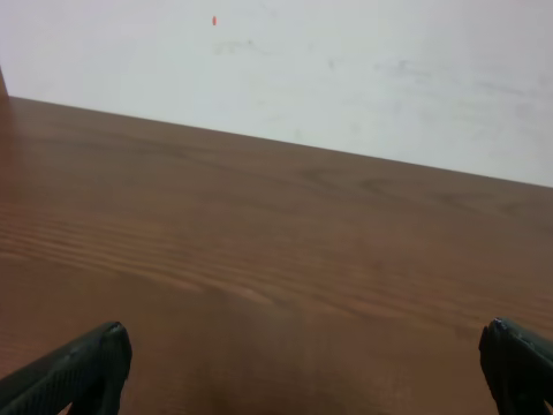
If I'm looking through this camera, how far away is the pale wall near (338, 80)?
[a] 254.5 centimeters
[b] 54.7 centimeters
[c] 118.0 centimeters
b
i need the depth for point (220, 196)
[a] 32.5 centimeters
[b] 63.9 centimeters
[c] 45.6 centimeters
c
What's the camera depth reading for point (50, 372)?
[a] 21.0 centimeters
[b] 36.1 centimeters
[c] 12.2 centimeters
[d] 7.1 centimeters
d
Quick check: how far is point (439, 167) from the pale wall near (338, 80)?
[a] 48.4 centimeters
[b] 32.4 centimeters
[c] 21.6 centimeters
c
For this image, determine the depth of point (439, 167).
[a] 31.3 centimeters
[b] 58.7 centimeters
[c] 16.7 centimeters
b
Any idea how far point (73, 52) is from point (1, 249)?
[a] 38.2 centimeters
[b] 19.7 centimeters
a
How far back from the lens is point (487, 375)?
[a] 6.0 centimeters
[b] 8.7 centimeters
b
